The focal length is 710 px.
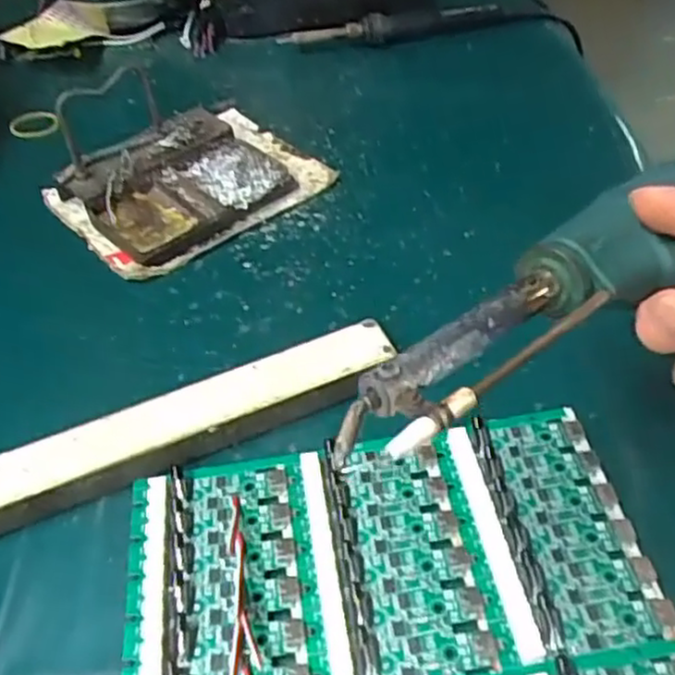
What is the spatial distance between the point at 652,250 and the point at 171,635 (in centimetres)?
21.0

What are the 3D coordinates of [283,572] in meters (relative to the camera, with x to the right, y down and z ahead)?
(-0.020, 0.088, 0.267)

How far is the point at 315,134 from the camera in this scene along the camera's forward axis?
1.606 ft

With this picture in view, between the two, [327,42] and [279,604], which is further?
[327,42]

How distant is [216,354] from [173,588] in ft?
0.418

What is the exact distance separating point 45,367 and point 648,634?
0.946 feet

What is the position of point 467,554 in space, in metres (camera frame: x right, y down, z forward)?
(0.048, 0.081, 0.266)

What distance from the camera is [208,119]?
465 mm

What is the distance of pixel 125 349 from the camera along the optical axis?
1.184 feet

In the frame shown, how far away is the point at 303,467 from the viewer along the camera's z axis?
0.295 metres

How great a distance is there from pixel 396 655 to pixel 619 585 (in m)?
0.084

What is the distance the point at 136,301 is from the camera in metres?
0.384

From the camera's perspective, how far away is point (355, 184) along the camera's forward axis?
448mm

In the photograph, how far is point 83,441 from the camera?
0.972ft

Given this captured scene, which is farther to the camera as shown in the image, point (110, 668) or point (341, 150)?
point (341, 150)

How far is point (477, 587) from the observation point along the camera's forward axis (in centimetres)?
25.8

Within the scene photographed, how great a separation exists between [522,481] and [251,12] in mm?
464

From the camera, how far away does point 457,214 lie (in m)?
0.421

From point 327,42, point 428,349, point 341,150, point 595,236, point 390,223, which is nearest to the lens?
point 428,349

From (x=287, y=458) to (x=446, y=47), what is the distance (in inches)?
15.91

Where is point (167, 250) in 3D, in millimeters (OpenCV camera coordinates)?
(-94, -48, 395)

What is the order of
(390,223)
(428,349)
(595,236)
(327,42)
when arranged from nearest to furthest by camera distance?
1. (428,349)
2. (595,236)
3. (390,223)
4. (327,42)

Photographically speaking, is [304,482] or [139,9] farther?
[139,9]
